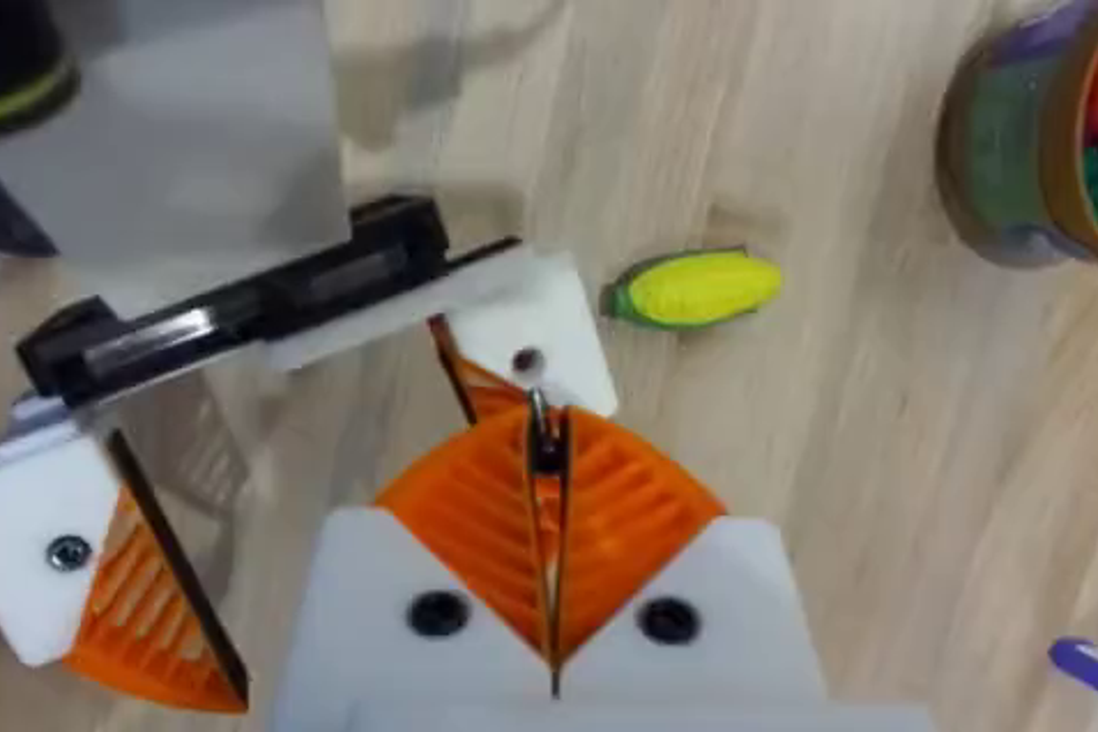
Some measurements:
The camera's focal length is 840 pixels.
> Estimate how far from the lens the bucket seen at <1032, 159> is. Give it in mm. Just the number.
395
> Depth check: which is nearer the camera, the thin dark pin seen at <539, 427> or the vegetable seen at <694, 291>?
thin dark pin
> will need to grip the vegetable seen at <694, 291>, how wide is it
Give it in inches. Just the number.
1.5
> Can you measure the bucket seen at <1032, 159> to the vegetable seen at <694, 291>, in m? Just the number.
0.169
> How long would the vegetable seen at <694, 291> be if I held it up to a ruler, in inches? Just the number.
3.5
